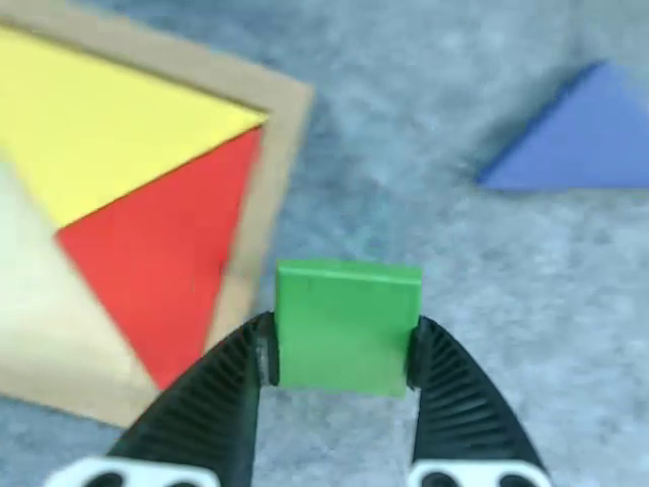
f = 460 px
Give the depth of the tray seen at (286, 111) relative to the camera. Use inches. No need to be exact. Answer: about 5 in
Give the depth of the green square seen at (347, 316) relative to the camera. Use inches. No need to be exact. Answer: about 4 in
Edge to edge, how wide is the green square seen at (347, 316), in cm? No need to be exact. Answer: about 3 cm
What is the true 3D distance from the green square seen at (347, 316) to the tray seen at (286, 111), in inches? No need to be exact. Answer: about 2 in
